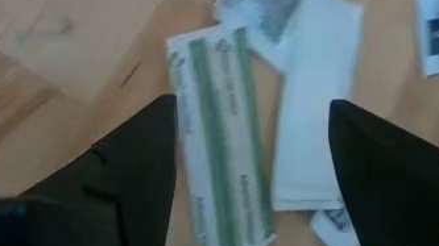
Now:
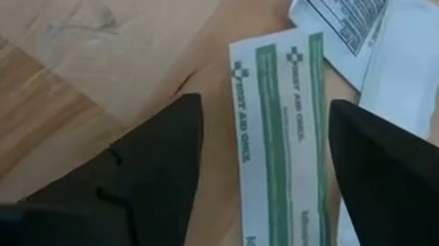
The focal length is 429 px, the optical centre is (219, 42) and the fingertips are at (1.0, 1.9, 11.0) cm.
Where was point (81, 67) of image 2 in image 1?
[47, 63]
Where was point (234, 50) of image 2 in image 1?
[171, 44]
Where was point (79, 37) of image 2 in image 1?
[44, 39]
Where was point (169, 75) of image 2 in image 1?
[119, 66]
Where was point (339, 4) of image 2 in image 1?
[257, 3]
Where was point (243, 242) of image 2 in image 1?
[191, 201]
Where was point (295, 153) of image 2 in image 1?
[230, 126]
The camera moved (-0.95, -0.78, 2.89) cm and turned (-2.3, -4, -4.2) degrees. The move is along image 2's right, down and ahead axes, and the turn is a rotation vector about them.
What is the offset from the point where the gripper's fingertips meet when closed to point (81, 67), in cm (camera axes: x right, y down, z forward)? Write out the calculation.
Same point in image 1: (47, 63)
Lens distortion: small
Without the rotation = (47, 63) rotated by (2.3, 4, 4.2) degrees = (81, 34)
Parallax in y = 34 - 67 = -33 px
Pixels from centre = 34 - 42 = -8 px
Depth = (focal length · move down - pixels from centre · move ahead) / parallax = (429 · (-0.78) - (-8) · 2.89) / (-33) = (-334.62 - (-23.12)) / (-33) = -311.5 / (-33) = 9.4 cm
Right of the camera = (x - centre x) · depth / focal length = (81 - 219) · 9.4 / 429 = -3.0 cm
Down from the camera = (y - centre y) · depth / focal length = (67 - 42) · 9.4 / 429 = 0.5 cm
Offset = (right, down, depth) - fingertips = (-3.0, 0.5, 9.4) - (1.0, 1.9, 11.0) = (-4.0, -1.4, -1.6) cm
Would the fingertips close on that exact spot? no
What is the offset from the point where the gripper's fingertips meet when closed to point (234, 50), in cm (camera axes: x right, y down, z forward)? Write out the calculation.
Same point in image 1: (171, 44)
Lens distortion: small
Without the rotation = (171, 44) rotated by (2.3, 4, 4.2) degrees = (202, 24)
Parallax in x = 202 - 234 = -32 px
Pixels from centre = 202 - 219 = -17 px
Depth = (focal length · move right - pixels from centre · move ahead) / parallax = (429 · (-0.95) - (-17) · 2.89) / (-32) = (-407.55 - (-49.13)) / (-32) = -358.42 / (-32) = 11.2 cm
Right of the camera = (x - centre x) · depth / focal length = (234 - 219) · 11.2 / 429 = 0.4 cm
Down from the camera = (y - centre y) · depth / focal length = (50 - 42) · 11.2 / 429 = 0.2 cm
Offset = (right, down, depth) - fingertips = (0.4, 0.2, 11.2) - (1.0, 1.9, 11.0) = (-0.6, -1.7, 0.2) cm
Would the fingertips close on that exact spot? maybe
